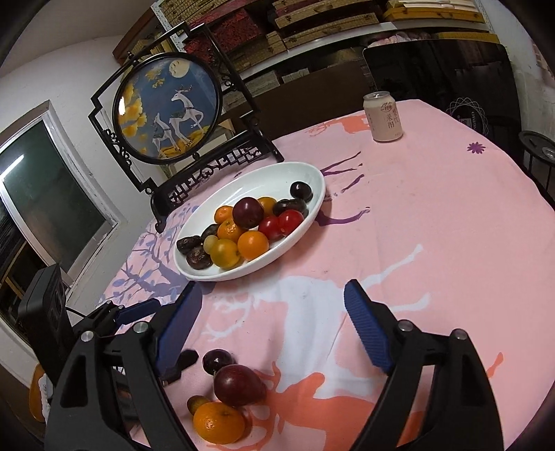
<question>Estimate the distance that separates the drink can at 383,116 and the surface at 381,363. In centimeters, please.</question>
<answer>About 38.1 cm</answer>
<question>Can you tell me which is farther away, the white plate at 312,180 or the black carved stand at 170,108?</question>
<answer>The black carved stand</answer>
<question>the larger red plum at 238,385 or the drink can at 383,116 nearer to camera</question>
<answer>The larger red plum</answer>
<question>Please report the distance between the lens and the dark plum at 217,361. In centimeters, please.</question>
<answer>About 16.0 cm</answer>
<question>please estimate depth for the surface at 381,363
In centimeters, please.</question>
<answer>About 6.4 cm</answer>
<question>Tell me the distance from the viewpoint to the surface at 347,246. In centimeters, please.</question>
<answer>About 21.9 cm</answer>
